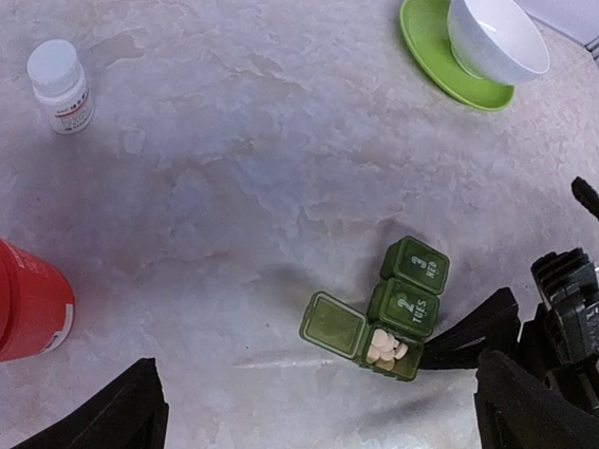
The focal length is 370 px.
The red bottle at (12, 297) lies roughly 10.6 centimeters from the fingertips.
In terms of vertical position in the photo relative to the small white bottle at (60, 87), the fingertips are further down.
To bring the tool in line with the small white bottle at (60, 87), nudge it left.
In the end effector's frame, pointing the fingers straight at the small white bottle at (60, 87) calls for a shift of 13.4 centimeters left and 6.8 centimeters up.
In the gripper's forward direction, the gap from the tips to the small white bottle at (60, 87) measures 10.6 centimeters.
